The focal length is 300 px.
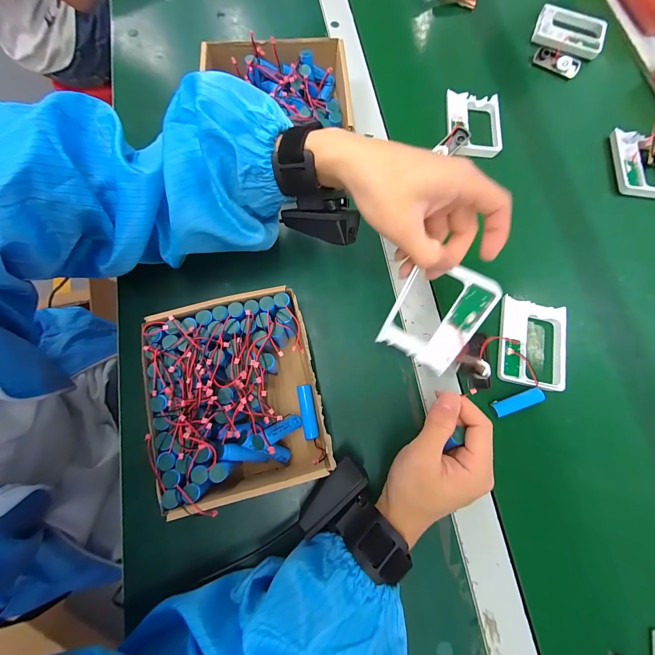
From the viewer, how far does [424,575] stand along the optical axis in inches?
10.86

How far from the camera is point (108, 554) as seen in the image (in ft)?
1.179

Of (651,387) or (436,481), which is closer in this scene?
(436,481)

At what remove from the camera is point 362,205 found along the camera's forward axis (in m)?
0.204

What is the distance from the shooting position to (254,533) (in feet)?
0.910

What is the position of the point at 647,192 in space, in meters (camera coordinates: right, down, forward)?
(0.404, -0.170, 0.374)

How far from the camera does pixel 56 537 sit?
0.323 m

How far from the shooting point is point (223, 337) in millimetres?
261

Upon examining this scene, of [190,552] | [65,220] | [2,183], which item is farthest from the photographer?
[190,552]

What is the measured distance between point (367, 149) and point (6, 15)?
914 mm

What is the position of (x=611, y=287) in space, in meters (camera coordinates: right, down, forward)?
(0.339, -0.047, 0.354)

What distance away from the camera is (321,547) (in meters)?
0.250

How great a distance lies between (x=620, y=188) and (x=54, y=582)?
32.43 inches

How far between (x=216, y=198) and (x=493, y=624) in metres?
0.439

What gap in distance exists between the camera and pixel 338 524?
0.242 m

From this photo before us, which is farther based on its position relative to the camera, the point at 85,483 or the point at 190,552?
the point at 85,483

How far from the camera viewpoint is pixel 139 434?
12.32 inches

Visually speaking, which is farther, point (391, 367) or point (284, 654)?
point (391, 367)

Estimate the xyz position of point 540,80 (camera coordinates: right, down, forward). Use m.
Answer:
(0.310, -0.360, 0.433)

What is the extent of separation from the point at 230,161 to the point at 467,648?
447 millimetres

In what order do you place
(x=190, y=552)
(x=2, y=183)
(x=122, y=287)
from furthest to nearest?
(x=122, y=287)
(x=190, y=552)
(x=2, y=183)

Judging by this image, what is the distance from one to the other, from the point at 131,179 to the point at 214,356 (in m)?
0.156

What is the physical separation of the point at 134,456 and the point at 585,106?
730 mm
